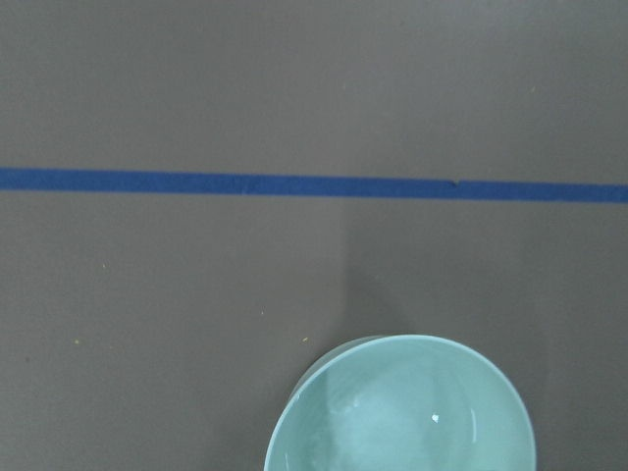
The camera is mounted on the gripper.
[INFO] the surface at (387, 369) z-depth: 22.6cm
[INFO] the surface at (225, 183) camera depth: 22.4cm
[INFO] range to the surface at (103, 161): 21.5cm
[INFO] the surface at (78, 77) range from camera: 21.1cm
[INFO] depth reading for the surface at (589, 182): 25.3cm
